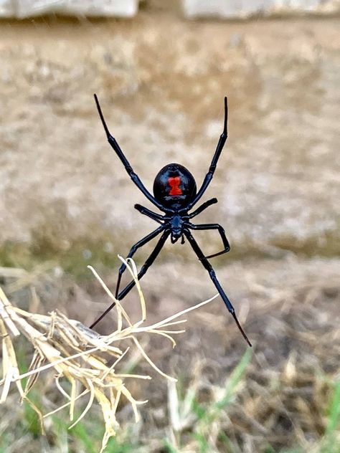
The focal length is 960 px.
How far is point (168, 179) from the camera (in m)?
0.13
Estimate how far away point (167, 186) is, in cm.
13.3
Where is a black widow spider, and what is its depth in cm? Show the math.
Location: (174, 213)
Endpoints: (95, 94), (249, 344)
Span in pixels = √((249 − 95)² + (344 − 94)²) = 294 px
Actual span ≈ 4.2 cm
Distance from the camera = focal length × actual span ÷ span in pixels = 960 × 4.2 ÷ 294 = 13.7 cm
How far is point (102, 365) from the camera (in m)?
0.11
